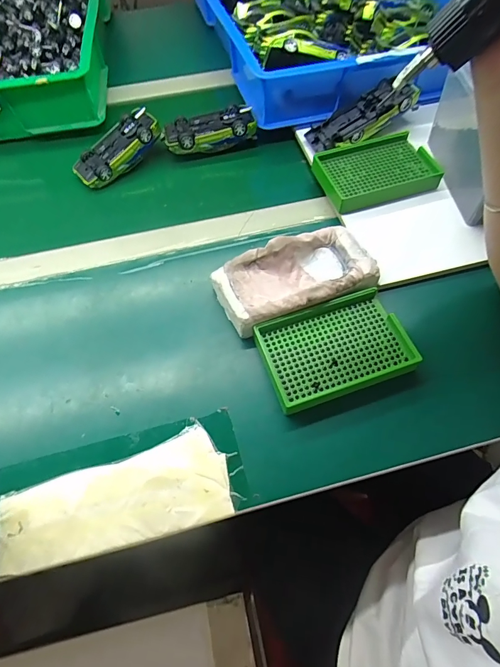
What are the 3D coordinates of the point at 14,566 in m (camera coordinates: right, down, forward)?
(-0.185, 0.182, 0.294)

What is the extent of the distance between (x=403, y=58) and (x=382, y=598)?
2.083 ft

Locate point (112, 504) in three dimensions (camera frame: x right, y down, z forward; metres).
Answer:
(-0.115, 0.143, 0.313)

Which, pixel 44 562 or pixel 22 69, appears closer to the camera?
pixel 44 562

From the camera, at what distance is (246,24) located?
556 millimetres

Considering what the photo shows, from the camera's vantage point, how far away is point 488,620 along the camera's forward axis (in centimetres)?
19.3

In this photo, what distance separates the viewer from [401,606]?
1.240ft

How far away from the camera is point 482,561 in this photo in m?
0.219

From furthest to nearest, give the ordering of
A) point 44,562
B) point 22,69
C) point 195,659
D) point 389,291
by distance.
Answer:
1. point 22,69
2. point 195,659
3. point 389,291
4. point 44,562

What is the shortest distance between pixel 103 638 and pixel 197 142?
2.161 ft

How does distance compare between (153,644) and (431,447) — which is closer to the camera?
(431,447)

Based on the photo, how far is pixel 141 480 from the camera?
32.3 cm

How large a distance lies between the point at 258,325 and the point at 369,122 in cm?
32.2

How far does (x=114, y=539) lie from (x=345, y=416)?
0.221 meters

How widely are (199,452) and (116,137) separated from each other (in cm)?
44.3

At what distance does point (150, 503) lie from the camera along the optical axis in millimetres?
313

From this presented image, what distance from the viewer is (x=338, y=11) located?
56.6cm

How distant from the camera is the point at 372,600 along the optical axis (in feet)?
1.286

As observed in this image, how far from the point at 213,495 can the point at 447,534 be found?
234 millimetres

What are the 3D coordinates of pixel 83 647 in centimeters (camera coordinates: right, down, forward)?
(-20.6, 38.7, 46.3)

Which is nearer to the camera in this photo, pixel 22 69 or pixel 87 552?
pixel 87 552

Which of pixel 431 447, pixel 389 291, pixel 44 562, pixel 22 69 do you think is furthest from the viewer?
pixel 22 69

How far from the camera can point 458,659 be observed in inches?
8.78
